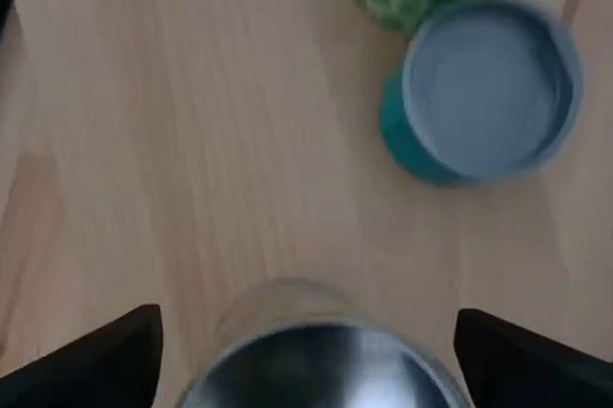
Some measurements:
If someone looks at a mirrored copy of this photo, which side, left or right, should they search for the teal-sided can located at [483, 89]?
left
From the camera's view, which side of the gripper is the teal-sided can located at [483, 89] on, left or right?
right
